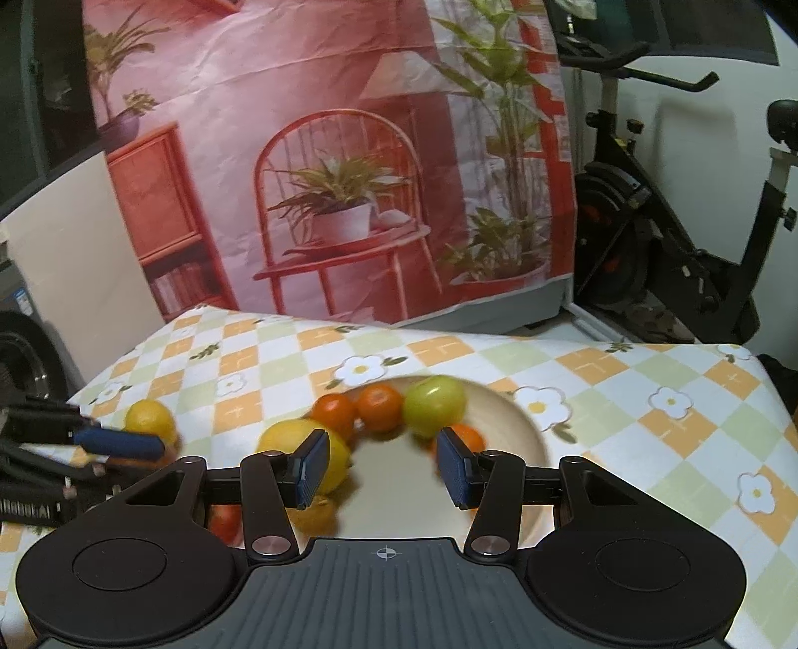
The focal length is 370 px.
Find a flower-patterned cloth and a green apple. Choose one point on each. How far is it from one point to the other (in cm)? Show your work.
Flower-patterned cloth: pixel (694, 424), depth: about 21.6 cm
Green apple: pixel (433, 406), depth: about 25.5 cm
Offset in the image plane: about 21.6 cm
Depth offset = 25.5 - 21.6 = 3.9 cm
Straight-line distance = sqrt(offset in the image plane^2 + depth offset^2) = sqrt(21.6^2 + 3.9^2) = 21.9 cm
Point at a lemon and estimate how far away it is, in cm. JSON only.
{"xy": [148, 415], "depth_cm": 29.8}
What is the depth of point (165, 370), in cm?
47.5
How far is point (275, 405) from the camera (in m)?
0.36
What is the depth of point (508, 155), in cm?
89.2
